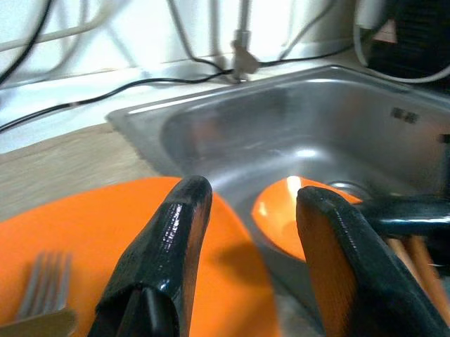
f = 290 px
If I'm looking through this camera, how far away is the fork?
1: 0.393 metres
2: 0.182 metres
Answer:
2
Estimate the actual length of the fork.
1: 0.077 metres
2: 0.044 metres
Answer:
2
